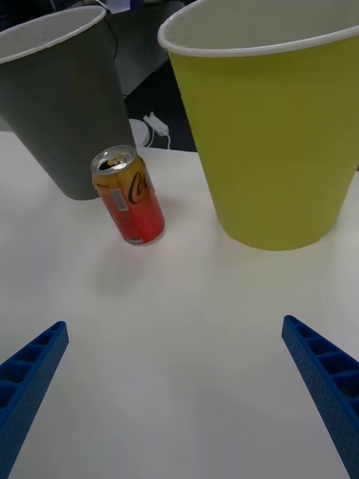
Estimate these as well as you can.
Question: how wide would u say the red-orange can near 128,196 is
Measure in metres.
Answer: 0.06 m

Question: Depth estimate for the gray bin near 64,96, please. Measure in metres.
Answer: 0.37 m

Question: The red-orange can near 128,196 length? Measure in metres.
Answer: 0.13 m

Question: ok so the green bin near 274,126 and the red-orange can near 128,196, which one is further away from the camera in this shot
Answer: the red-orange can

